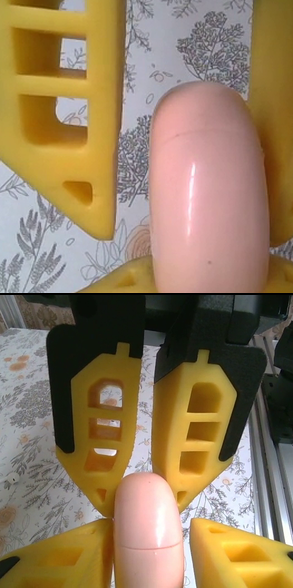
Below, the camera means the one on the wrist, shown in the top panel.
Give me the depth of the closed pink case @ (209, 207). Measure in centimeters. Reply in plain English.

The range from the camera to the closed pink case @ (209, 207) is 6.6 cm.

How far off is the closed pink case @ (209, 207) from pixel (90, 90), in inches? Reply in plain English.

The distance from pixel (90, 90) to the closed pink case @ (209, 207) is 1.0 in.

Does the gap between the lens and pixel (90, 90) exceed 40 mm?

yep

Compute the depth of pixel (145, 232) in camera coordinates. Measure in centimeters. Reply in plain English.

The depth of pixel (145, 232) is 28.4 cm.

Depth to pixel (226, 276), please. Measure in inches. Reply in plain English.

Relative to the camera, pixel (226, 276) sits at a depth of 2.6 in.

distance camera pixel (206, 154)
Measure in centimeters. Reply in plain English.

The distance between the lens and pixel (206, 154) is 6.8 cm.

